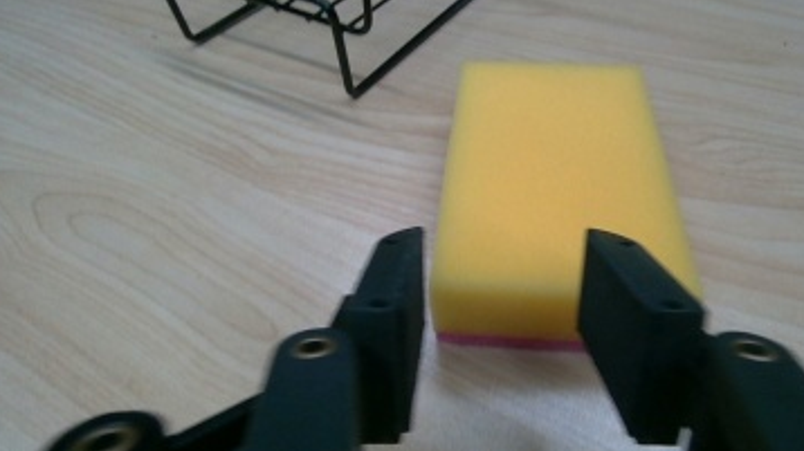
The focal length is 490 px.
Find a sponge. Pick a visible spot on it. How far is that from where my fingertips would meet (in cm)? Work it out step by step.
Where the fingertips would meet: pixel (502, 279), depth ≈ 11.2 cm
Sponge: pixel (555, 167), depth ≈ 15.2 cm
Ahead = object depth - fingertip depth = 15.2 - 11.2 = 4.0 cm
Right of the fingertips ≈ 2.0 cm
Down from the fingertips ≈ -3.3 cm
Straight-line distance = sqrt(ahead^2 + right^2 + down^2) = sqrt(4.0^2 + 2.0^2 + (-3.3)^2) = 5.6 cm
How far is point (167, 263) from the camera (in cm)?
16.8
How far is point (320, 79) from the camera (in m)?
0.236
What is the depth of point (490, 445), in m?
0.129
